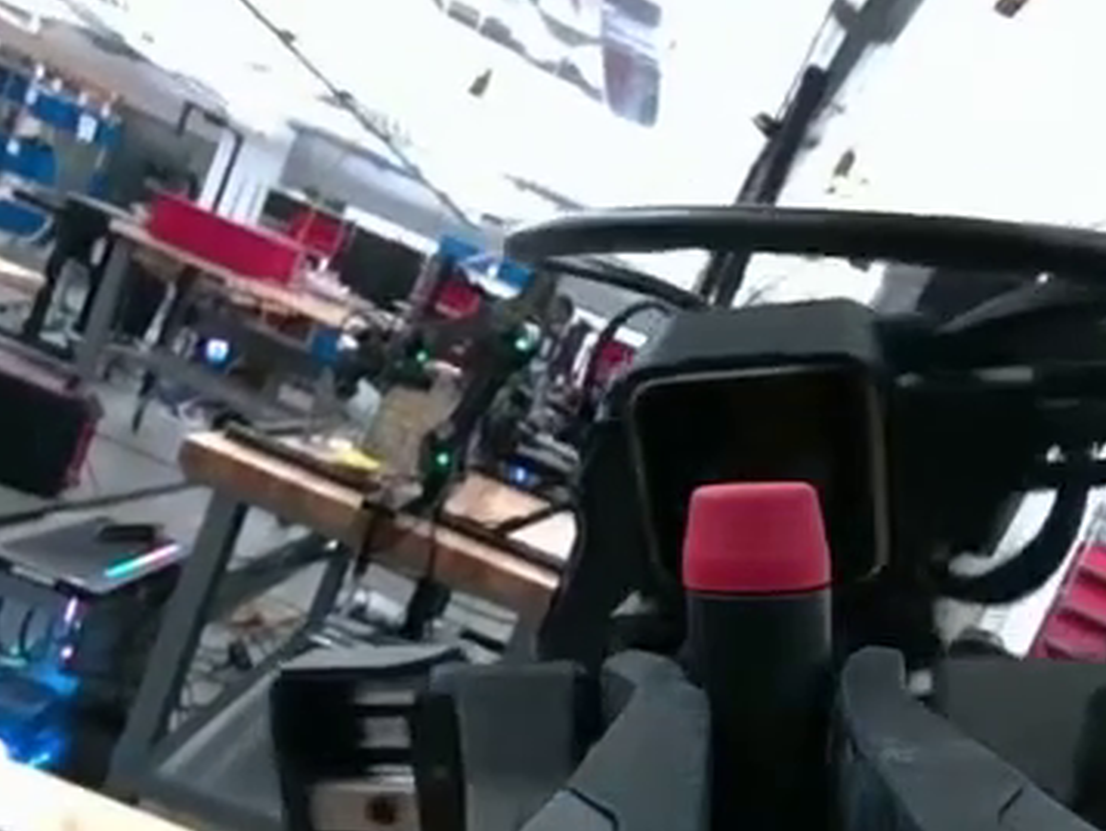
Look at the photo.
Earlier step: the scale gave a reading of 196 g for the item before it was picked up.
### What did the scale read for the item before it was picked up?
196 g

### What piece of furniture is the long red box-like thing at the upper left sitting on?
Table

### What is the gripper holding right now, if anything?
It is holding a dark cylindrical object with a differently coloured top between its fingers.

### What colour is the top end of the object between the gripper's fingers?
Red

